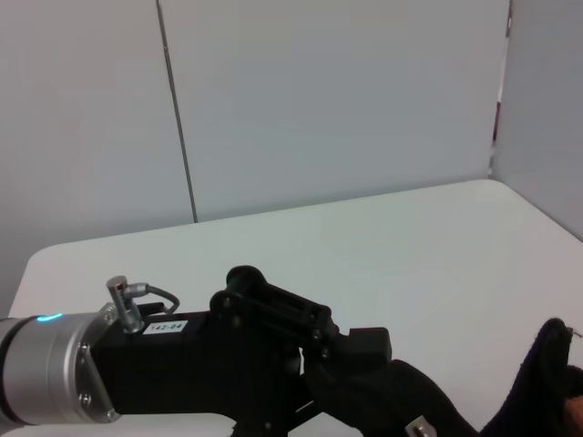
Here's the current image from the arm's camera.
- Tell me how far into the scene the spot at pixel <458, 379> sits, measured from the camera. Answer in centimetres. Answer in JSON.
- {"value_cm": 43.7}
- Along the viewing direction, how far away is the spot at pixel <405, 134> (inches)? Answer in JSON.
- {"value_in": 27.9}
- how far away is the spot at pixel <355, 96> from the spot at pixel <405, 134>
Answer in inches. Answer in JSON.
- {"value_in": 3.5}
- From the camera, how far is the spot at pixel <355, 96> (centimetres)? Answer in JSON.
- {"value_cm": 66.9}
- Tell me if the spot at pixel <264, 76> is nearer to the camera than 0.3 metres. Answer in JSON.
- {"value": false}
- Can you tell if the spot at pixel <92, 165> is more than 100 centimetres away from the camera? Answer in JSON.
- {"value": false}
